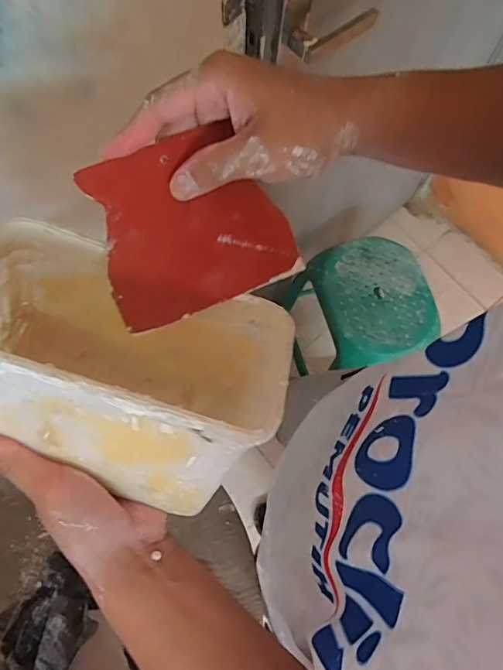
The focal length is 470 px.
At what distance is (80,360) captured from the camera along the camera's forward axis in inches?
14.33

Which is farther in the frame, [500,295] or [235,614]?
[500,295]

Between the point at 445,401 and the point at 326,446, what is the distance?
12.6 cm

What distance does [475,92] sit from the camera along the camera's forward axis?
1.040 feet

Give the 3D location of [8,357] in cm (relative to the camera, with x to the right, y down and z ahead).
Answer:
(-11.8, 1.1, 22.9)

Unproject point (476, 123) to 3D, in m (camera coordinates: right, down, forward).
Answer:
(0.155, -0.146, 0.325)

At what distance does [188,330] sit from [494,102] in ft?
0.869

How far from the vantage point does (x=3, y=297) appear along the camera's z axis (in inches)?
12.41

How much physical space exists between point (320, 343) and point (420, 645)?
138.2 centimetres

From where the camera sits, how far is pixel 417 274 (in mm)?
1144

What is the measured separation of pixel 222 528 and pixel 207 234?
50.5cm

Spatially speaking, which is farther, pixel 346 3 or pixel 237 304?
pixel 346 3

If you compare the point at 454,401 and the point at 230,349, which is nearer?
the point at 454,401

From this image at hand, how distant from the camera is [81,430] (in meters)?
0.282

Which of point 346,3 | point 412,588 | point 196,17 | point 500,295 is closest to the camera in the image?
point 412,588

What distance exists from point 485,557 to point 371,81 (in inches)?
10.27

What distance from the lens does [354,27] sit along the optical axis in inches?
23.64

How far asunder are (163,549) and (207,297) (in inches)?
6.97

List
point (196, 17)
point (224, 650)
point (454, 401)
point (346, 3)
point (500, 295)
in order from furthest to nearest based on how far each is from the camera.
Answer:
point (500, 295) > point (346, 3) > point (196, 17) > point (224, 650) > point (454, 401)

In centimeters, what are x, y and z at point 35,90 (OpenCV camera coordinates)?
(-20.9, -23.7, 45.6)

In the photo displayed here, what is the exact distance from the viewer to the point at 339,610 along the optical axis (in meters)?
0.307

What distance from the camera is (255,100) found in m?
0.265

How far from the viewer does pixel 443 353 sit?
0.983 feet
